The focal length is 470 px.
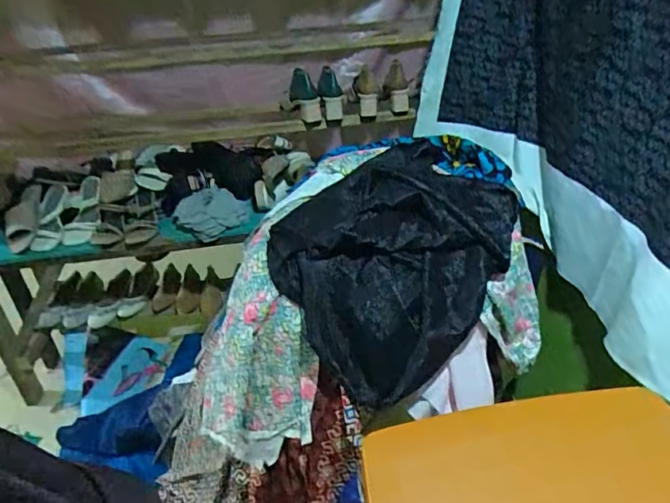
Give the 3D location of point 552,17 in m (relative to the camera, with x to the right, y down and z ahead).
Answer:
(0.463, -0.499, 1.005)

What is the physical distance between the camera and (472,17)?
1.057m

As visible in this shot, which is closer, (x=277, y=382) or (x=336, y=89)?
(x=277, y=382)

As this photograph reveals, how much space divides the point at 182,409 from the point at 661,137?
1.194 m

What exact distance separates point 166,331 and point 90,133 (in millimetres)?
847

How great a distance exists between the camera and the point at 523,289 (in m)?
1.003

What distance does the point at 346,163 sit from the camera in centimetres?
101.6

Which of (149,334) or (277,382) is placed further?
(149,334)

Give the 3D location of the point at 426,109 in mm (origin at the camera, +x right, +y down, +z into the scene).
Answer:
(248, -382, 1275)

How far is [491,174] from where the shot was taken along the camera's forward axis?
102.1cm

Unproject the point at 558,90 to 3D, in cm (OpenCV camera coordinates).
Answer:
(50.3, -36.3, 106.3)

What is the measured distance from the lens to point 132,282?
5.453 ft

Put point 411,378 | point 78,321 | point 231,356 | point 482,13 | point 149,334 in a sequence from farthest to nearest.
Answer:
point 149,334 → point 78,321 → point 482,13 → point 231,356 → point 411,378

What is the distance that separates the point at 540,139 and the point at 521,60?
199mm

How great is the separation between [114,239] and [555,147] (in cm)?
114.0

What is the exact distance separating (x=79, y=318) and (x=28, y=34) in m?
0.820

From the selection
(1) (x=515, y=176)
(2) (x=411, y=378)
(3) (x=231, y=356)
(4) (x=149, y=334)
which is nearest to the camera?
(2) (x=411, y=378)

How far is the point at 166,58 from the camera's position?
1.144 metres

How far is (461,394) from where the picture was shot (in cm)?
100.7

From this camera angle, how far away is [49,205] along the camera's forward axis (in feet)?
4.194

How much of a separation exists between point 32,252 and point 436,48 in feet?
3.761

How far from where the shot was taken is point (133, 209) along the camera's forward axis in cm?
128.2

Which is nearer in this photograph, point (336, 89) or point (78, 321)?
point (336, 89)
